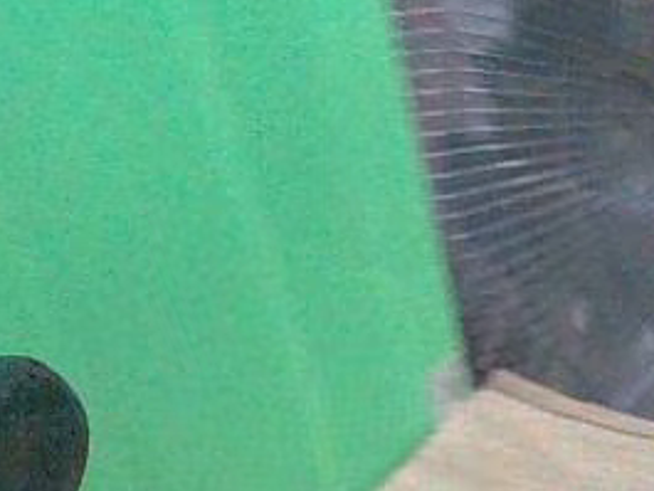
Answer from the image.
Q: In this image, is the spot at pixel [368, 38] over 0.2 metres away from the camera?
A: yes
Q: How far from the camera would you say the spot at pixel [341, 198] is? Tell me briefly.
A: The spot at pixel [341, 198] sits 0.369 metres from the camera.
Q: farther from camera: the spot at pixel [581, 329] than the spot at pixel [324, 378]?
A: yes
